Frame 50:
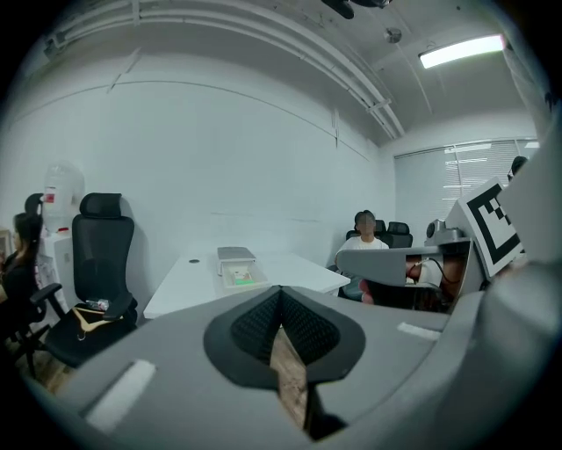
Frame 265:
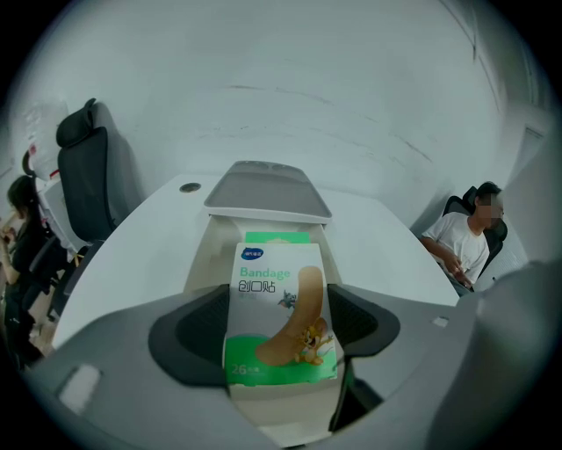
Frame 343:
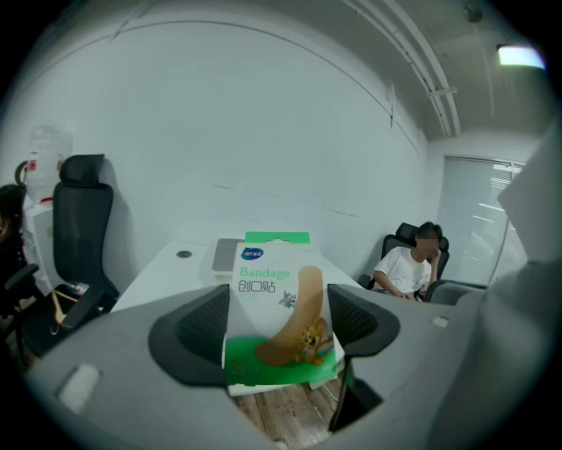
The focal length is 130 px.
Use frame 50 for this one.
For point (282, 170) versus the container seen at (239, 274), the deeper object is point (282, 170).
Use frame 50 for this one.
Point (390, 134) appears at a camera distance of 1.655 meters.
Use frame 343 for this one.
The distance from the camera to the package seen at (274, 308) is 0.078 meters.
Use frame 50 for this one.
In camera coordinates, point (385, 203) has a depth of 1.955 meters.
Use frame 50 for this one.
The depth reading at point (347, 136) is 1.525 meters.
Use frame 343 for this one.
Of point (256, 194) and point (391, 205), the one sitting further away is point (391, 205).
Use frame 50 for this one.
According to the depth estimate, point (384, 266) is 0.096 meters from the camera.
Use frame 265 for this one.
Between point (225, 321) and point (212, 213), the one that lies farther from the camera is point (212, 213).
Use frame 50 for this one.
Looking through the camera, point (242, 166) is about 0.932 meters away.
